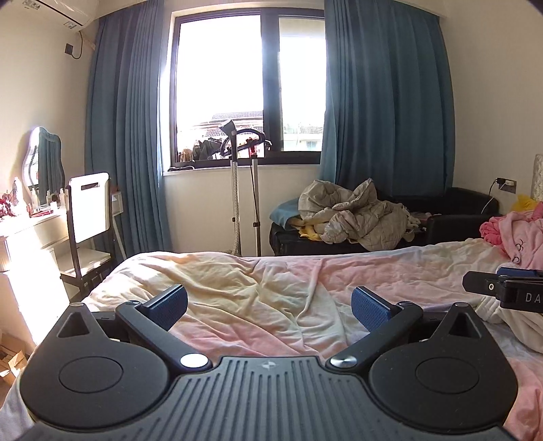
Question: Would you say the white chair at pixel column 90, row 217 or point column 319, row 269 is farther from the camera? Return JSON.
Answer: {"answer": "white chair at pixel column 90, row 217"}

